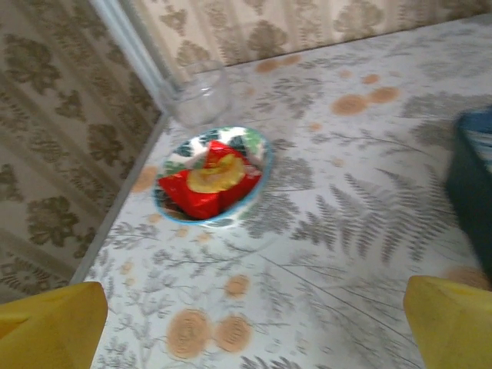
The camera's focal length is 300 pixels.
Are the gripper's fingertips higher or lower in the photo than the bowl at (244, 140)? lower
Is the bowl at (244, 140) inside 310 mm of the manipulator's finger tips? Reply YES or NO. YES
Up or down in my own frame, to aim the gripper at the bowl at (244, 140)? down
